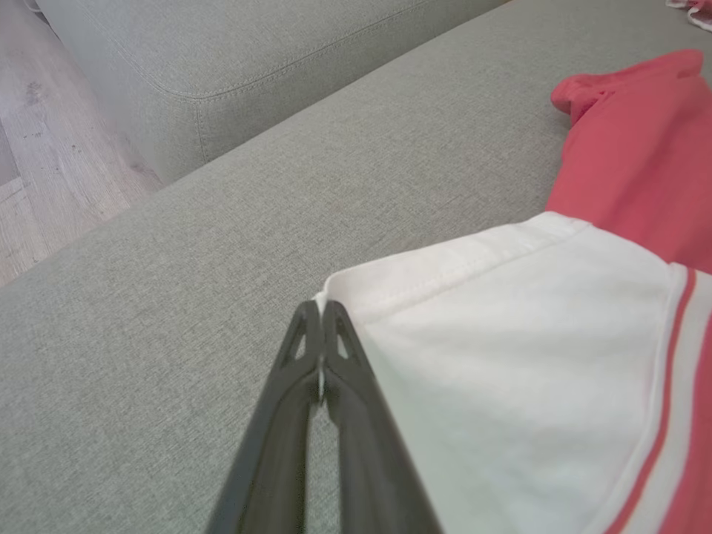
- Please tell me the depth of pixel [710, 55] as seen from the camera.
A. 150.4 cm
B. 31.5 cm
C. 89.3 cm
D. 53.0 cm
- B
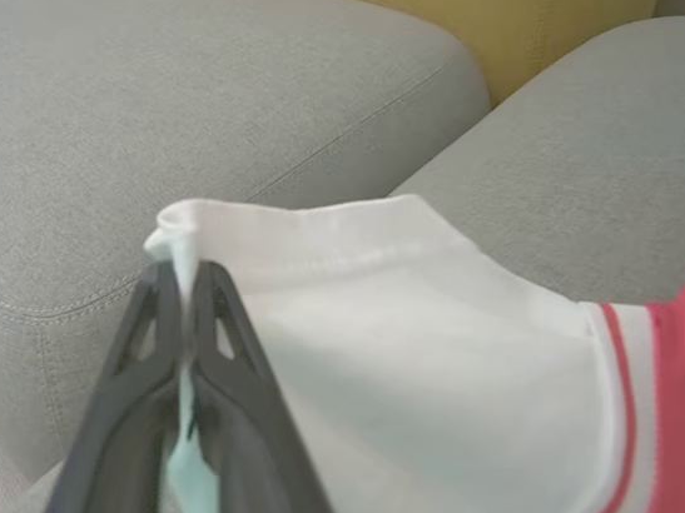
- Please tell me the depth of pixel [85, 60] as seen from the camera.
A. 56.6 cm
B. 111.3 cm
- A
